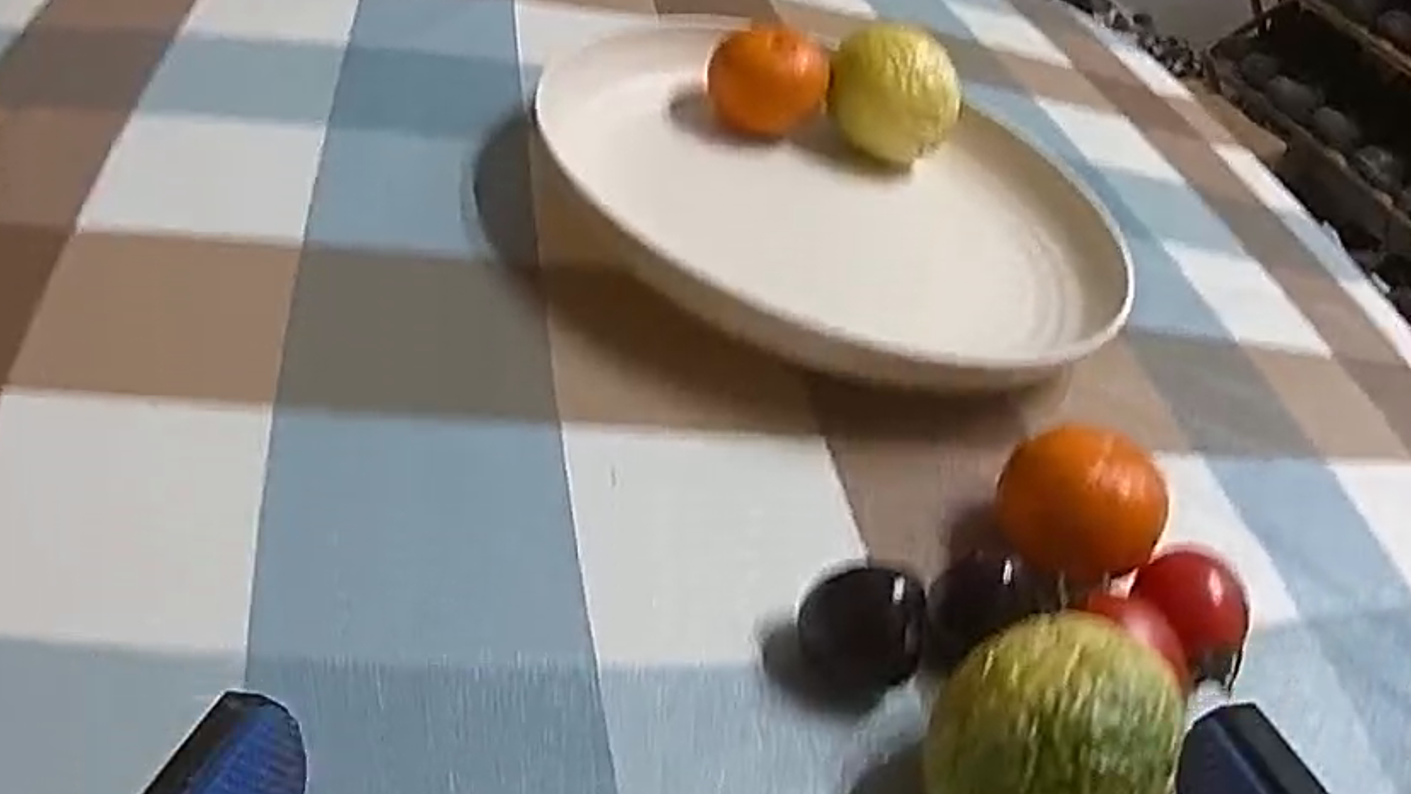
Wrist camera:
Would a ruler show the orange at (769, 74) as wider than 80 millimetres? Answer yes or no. no
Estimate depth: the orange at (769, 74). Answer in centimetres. 35 centimetres
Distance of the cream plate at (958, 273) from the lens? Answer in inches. 13 inches
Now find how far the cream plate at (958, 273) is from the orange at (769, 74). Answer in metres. 0.09 metres
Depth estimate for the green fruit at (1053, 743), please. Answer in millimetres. 159 millimetres
